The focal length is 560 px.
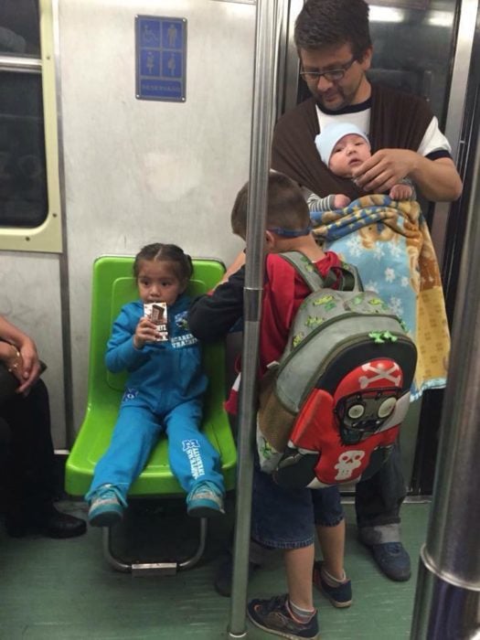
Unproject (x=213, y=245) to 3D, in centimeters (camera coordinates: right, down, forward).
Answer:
(-11, -31, 231)

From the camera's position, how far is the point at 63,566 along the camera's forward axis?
6.75 ft

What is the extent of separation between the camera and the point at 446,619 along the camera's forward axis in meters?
0.42

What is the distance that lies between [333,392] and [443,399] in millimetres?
896

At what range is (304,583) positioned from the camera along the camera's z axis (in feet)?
5.60

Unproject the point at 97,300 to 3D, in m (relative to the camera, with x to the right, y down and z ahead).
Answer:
(-0.56, -0.08, 2.20)

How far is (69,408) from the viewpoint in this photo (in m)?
2.41

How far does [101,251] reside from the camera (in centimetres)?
225

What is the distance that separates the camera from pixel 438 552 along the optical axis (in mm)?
419

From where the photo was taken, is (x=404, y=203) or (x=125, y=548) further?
(x=125, y=548)

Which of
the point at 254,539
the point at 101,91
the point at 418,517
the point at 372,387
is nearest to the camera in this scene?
the point at 372,387

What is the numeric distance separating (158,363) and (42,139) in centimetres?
96

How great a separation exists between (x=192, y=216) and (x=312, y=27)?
83cm

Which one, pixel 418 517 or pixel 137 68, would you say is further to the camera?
pixel 418 517

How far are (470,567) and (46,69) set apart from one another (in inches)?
84.1

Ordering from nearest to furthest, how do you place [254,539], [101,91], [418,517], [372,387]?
1. [372,387]
2. [254,539]
3. [101,91]
4. [418,517]

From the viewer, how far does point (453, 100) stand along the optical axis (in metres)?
2.19

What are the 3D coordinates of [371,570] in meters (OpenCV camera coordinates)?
(0.50, 0.95, 2.12)

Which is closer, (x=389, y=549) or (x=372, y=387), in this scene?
(x=372, y=387)

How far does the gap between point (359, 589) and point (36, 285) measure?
1.69 metres

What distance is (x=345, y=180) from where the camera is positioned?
1837 millimetres

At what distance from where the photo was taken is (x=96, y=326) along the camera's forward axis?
2.21m

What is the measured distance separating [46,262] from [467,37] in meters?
1.84
